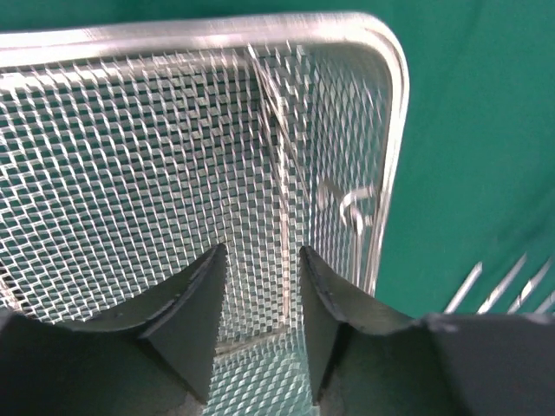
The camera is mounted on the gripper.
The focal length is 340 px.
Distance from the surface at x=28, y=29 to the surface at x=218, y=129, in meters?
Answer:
Roughly 0.085 meters
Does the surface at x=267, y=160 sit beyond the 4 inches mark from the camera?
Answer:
Yes
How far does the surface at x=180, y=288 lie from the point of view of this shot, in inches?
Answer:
Roughly 3.7 inches
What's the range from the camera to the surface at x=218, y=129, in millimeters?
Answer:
Roughly 175 millimeters
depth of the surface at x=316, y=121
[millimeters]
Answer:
Roughly 190 millimeters
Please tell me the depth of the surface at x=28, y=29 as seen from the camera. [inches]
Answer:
Roughly 5.1 inches
